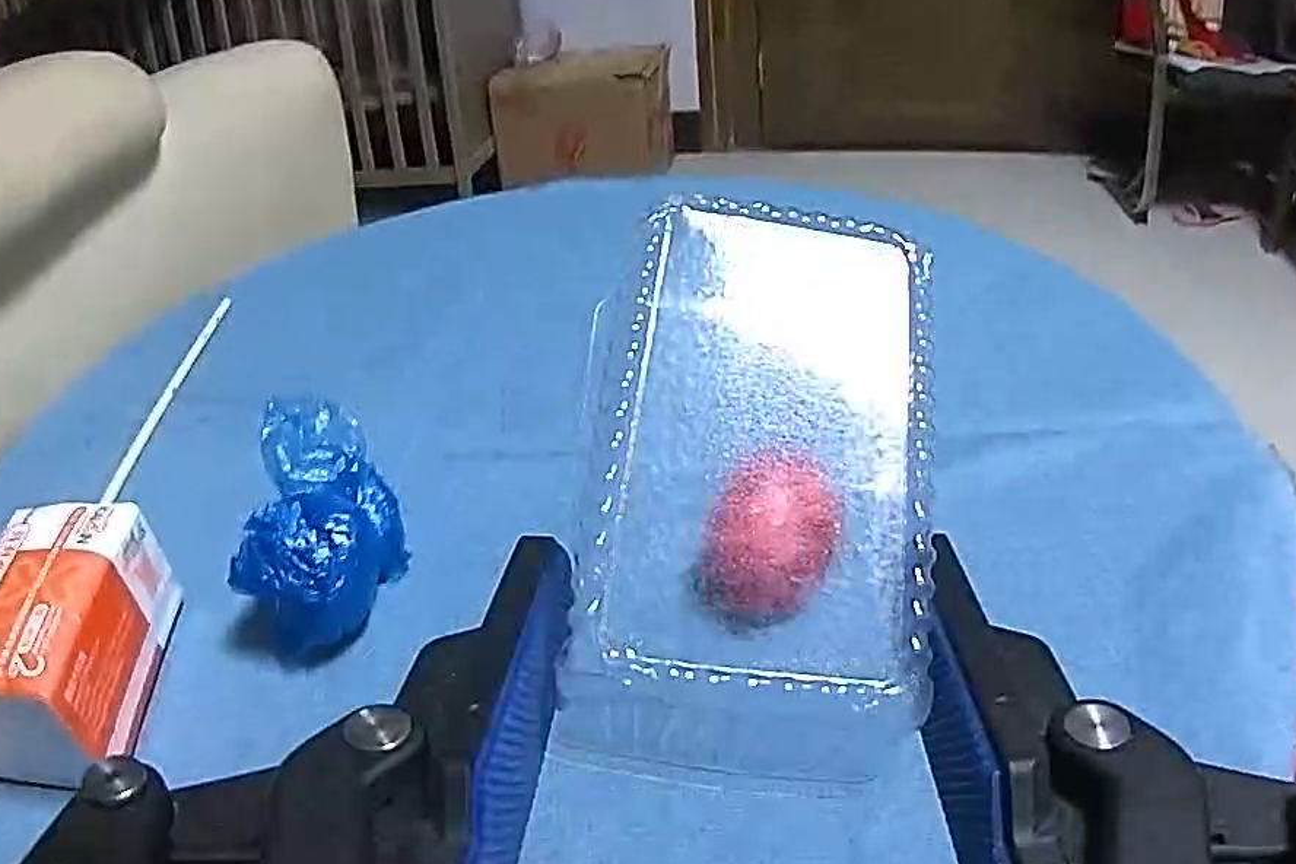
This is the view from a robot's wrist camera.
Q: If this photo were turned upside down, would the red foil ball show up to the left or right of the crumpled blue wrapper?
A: left
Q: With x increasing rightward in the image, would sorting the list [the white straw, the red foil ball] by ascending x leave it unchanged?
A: yes
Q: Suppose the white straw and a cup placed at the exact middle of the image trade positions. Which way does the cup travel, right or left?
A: left
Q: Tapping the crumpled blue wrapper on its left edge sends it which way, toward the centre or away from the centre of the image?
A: toward the centre
